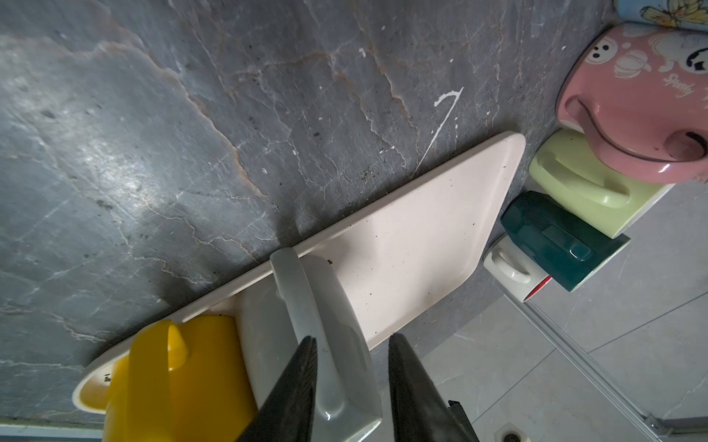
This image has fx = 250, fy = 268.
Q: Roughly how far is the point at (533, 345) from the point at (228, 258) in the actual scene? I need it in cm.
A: 94.1 centimetres.
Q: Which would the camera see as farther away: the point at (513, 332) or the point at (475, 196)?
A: The point at (513, 332).
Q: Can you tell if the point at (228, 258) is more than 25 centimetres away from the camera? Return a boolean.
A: False
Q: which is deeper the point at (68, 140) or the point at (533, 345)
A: The point at (533, 345).
